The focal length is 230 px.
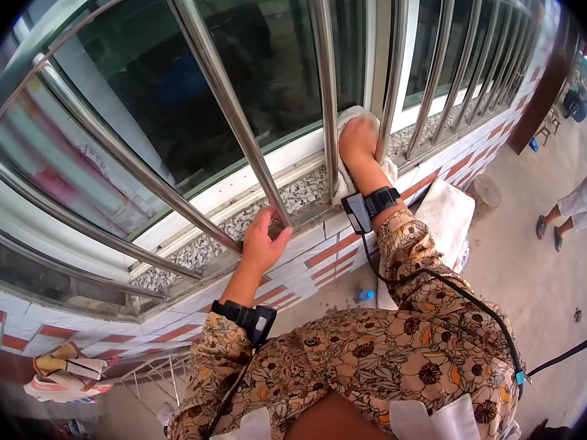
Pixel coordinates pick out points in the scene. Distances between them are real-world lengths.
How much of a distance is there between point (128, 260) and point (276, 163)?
424mm

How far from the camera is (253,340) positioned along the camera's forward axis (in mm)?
330

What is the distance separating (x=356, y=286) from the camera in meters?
1.310

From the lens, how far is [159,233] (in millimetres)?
439

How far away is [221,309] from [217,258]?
10.9 cm

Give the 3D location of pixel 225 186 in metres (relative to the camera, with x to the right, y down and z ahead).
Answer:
(-0.135, -0.067, 0.429)

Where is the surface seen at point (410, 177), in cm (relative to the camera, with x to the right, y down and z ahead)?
(31.1, -11.5, 53.5)

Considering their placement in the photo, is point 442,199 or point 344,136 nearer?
point 344,136

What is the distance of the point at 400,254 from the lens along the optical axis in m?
0.338

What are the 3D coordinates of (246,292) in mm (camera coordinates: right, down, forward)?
(-79, 121, 360)

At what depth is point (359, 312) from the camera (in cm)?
28.0

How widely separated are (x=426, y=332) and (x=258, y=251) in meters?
0.277

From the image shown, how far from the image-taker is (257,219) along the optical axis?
1.220 ft

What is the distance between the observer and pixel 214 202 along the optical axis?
44.7 centimetres

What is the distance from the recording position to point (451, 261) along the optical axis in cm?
59.5

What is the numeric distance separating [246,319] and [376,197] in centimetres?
30.0

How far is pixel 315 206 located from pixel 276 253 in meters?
0.130

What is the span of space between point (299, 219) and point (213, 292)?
24.7 centimetres

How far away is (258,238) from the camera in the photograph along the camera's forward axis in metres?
0.364
